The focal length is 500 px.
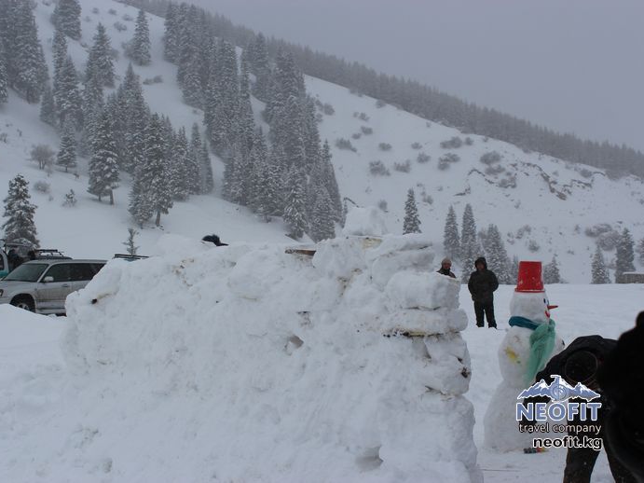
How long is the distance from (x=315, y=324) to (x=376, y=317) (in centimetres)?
57

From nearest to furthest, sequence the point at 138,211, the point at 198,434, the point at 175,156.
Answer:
the point at 198,434 → the point at 138,211 → the point at 175,156

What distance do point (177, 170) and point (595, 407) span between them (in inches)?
2067

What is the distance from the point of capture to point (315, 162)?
235 feet

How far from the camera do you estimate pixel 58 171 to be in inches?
1983

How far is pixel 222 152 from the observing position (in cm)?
7042

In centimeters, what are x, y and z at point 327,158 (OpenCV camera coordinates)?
(82, -1238, 7510)

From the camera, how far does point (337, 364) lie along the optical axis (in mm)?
3705

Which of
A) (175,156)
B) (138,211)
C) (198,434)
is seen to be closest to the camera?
(198,434)

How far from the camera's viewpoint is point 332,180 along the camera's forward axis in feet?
234

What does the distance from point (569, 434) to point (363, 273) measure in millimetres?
1796

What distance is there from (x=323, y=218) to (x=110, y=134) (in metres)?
24.0

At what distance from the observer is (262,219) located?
54.3 m

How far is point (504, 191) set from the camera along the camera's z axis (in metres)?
78.1

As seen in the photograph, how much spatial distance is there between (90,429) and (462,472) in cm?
367

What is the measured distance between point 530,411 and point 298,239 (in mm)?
48383

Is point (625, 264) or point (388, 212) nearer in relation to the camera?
point (625, 264)

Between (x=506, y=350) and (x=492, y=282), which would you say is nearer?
(x=506, y=350)

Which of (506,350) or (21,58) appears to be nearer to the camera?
(506,350)

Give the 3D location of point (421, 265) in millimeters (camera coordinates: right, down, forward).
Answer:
(713, 170, 3606)

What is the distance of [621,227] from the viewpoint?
7028 centimetres

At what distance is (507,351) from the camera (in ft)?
15.3

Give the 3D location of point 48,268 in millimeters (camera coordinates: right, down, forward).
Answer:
(-7582, 735, 13717)
